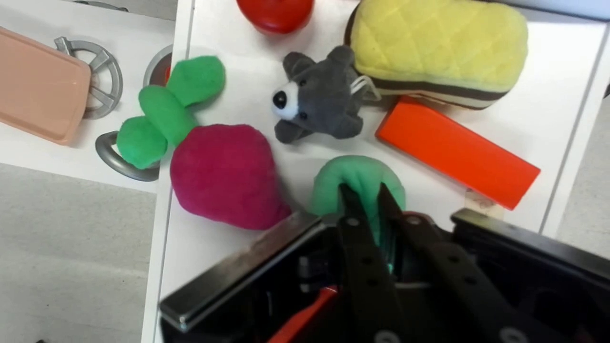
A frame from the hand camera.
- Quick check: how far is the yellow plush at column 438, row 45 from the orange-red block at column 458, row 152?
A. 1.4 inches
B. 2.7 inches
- B
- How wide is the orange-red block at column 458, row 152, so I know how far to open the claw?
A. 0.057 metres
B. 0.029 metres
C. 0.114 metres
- B
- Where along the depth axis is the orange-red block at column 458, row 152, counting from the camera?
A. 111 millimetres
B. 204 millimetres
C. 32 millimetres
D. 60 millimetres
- B
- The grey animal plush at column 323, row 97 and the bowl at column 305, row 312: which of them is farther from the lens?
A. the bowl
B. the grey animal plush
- B
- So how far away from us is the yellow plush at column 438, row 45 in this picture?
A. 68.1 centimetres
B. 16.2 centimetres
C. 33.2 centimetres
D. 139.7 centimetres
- B
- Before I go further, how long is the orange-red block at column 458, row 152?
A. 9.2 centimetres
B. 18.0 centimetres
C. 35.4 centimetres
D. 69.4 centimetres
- A
